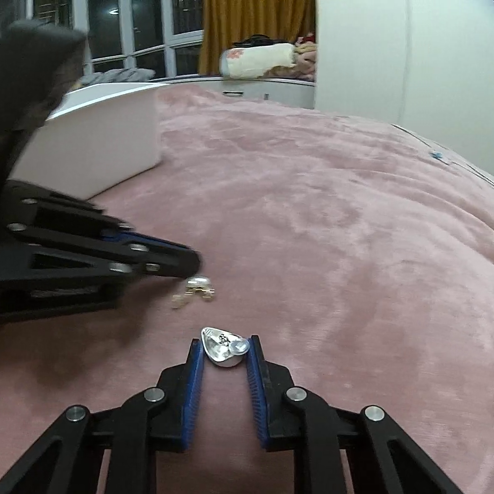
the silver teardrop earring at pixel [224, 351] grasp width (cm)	2.1
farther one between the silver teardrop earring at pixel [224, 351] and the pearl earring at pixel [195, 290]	pearl earring
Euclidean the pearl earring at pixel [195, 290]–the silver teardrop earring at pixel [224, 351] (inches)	1.8
